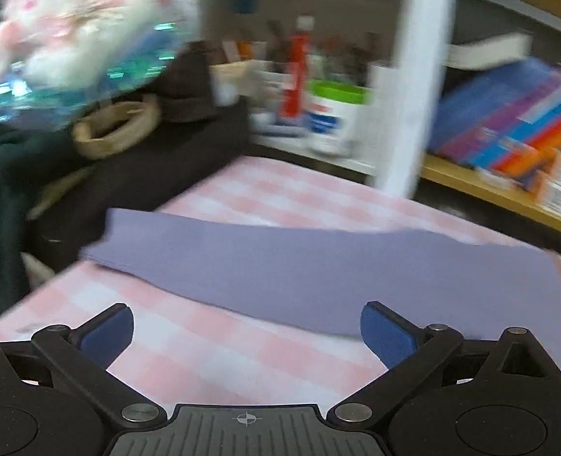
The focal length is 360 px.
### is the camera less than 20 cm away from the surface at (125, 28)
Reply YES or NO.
NO

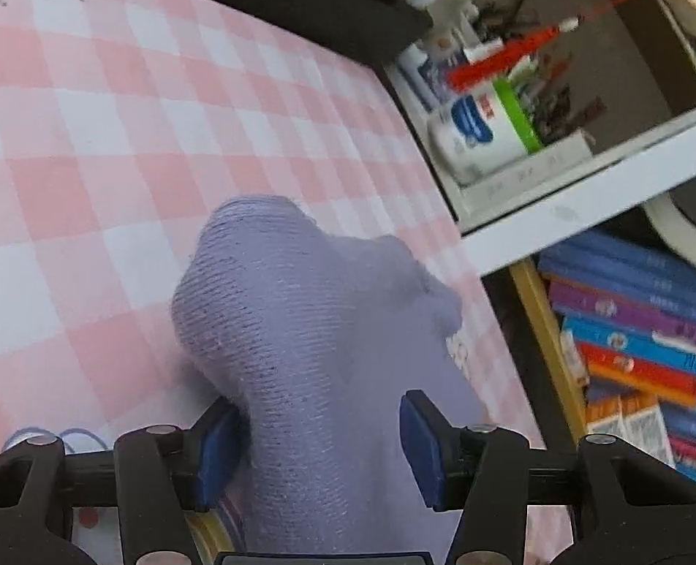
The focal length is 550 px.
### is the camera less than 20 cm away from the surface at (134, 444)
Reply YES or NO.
YES

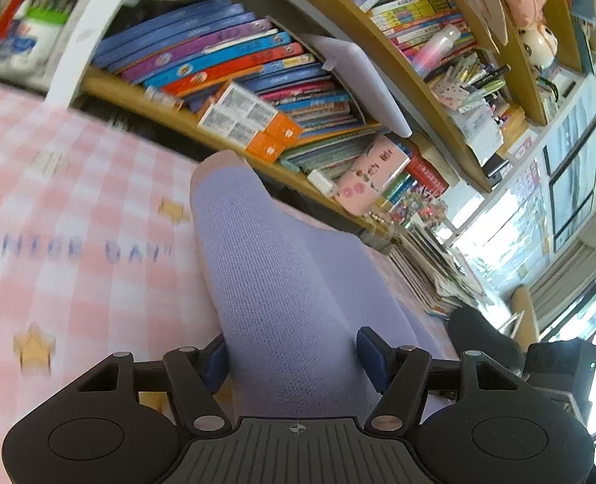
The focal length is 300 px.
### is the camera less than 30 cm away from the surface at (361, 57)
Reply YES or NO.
NO

